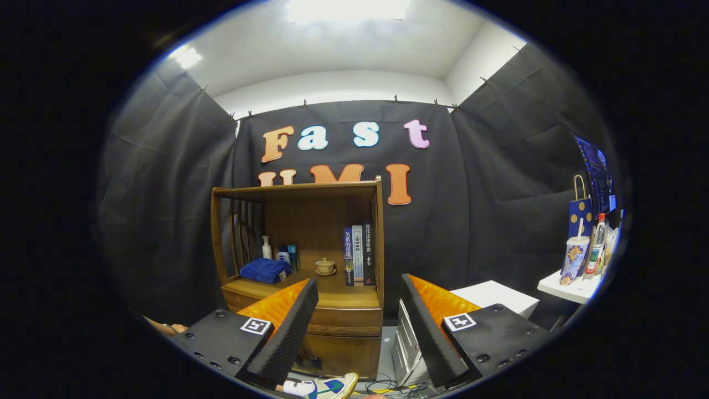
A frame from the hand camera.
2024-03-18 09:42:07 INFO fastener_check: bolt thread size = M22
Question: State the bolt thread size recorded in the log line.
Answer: The recorded bolt thread size is M22.

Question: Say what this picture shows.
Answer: A fisheye view from a gripper shows a wooden cabinet holding various items in front of black curtains decorated with big letters.

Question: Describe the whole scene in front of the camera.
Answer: A wooden cabinet with books, bottles, a blue cloth and a small pot-like vessel stands in a space lined with black curtains. Large colorful letters are fixed to the curtain behind it, and a white surface on the right holds a patterned cup and a bottle. Two gripper fingers with orange parts reach in from the bottom of the view.

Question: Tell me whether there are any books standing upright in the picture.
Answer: Yes, there are.

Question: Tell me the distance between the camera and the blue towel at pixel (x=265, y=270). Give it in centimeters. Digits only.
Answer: 60.9

